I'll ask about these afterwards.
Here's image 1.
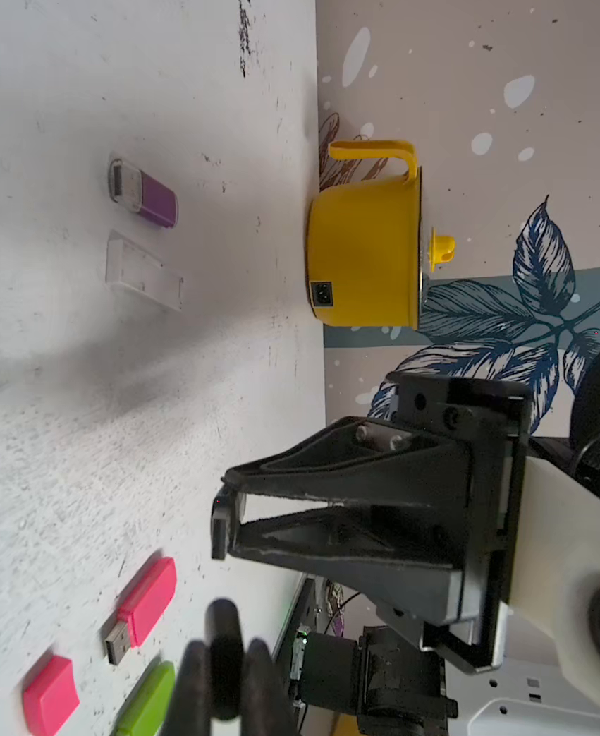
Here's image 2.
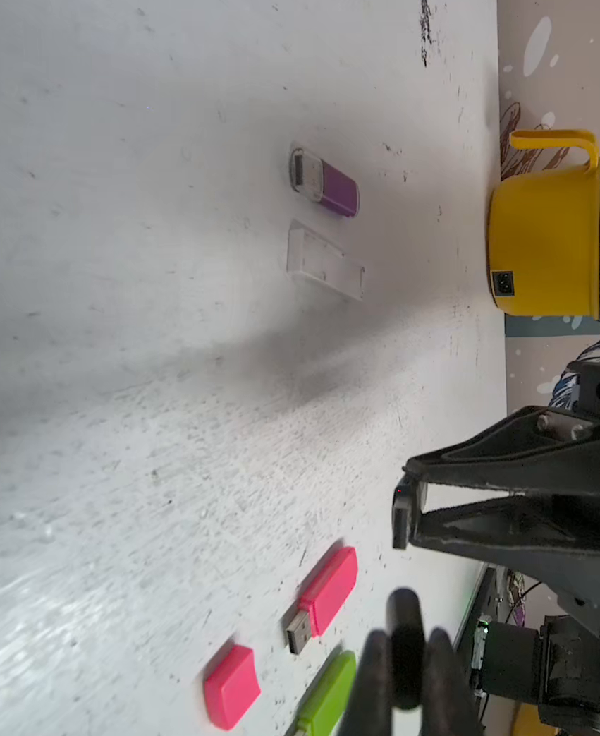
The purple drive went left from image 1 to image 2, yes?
no
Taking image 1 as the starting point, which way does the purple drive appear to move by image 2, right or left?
right
